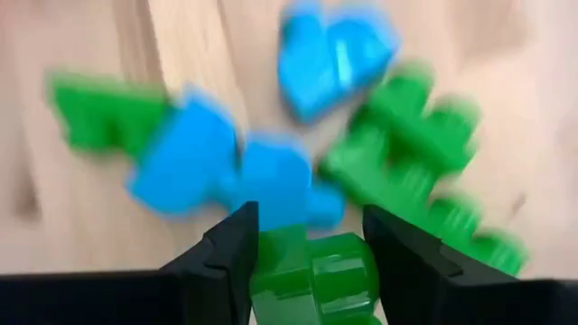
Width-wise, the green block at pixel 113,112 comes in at 59 millimeters.
